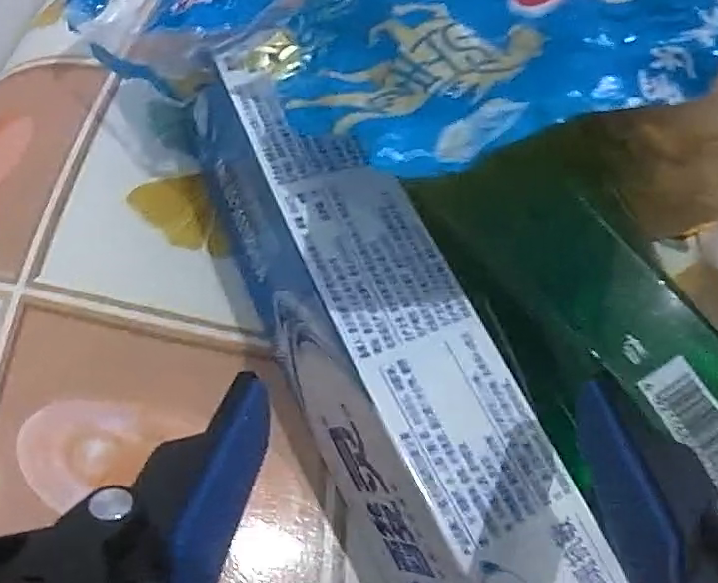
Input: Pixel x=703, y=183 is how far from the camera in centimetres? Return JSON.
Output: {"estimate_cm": 16.2}
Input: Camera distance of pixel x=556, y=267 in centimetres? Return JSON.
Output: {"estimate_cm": 14.5}
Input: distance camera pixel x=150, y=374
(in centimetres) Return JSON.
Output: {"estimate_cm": 16.7}
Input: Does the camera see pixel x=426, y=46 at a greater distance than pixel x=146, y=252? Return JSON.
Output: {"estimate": false}
